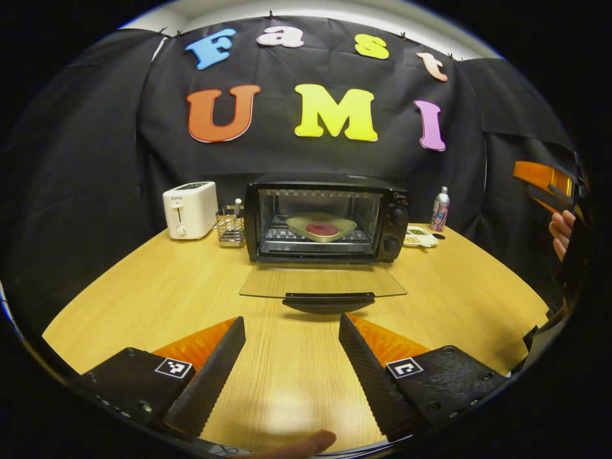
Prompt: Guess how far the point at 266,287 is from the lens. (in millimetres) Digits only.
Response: 349

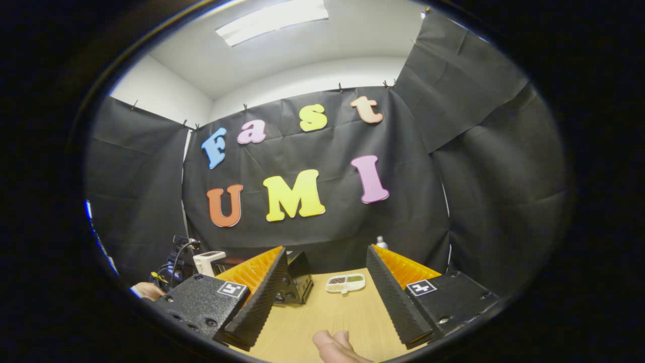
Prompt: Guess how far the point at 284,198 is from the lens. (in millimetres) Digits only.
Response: 942

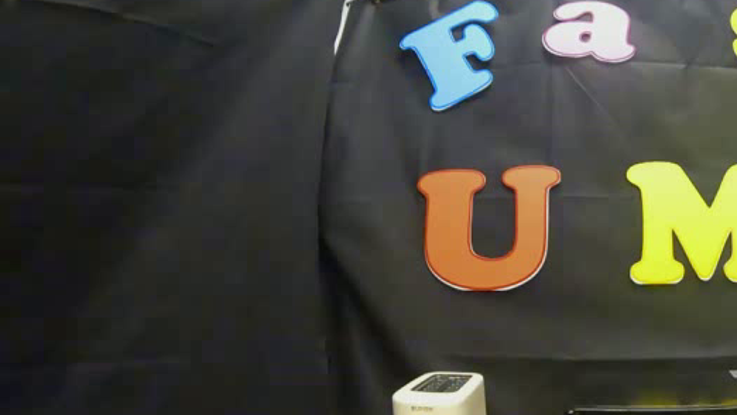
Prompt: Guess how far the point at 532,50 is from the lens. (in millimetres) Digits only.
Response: 985

